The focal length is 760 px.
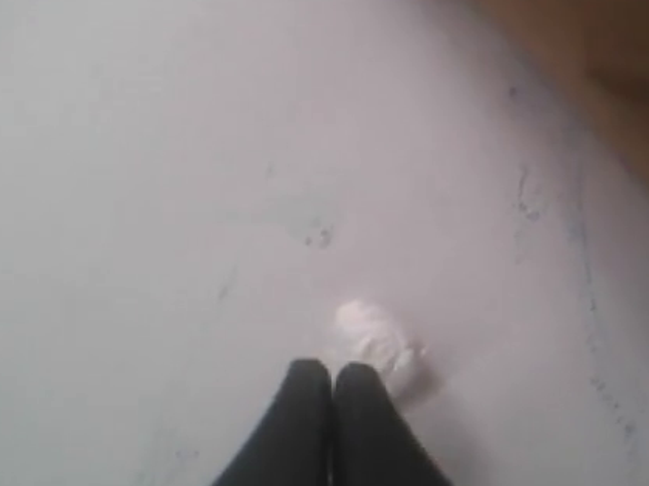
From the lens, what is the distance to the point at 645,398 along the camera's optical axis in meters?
0.18

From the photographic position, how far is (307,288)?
0.602 ft

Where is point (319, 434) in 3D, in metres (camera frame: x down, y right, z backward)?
(0.023, -0.001, -0.094)

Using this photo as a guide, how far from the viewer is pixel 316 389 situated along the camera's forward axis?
10.6 cm

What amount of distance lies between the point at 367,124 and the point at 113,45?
0.07m

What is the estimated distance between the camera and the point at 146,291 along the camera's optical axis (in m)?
0.18

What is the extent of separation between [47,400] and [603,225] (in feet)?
0.45

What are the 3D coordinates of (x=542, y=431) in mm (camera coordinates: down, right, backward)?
(44, 51, -179)

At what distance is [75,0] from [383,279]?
0.338 feet

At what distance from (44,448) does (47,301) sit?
3.4cm

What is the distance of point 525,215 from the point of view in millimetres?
183

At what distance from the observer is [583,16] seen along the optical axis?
111mm

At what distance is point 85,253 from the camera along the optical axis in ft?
0.61

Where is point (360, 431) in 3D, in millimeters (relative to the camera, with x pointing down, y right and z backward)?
(23, 4, -95)

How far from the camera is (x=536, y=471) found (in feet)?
0.58

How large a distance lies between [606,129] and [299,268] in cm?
7.8

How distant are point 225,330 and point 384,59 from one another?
3.02 inches

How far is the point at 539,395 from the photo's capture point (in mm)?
179
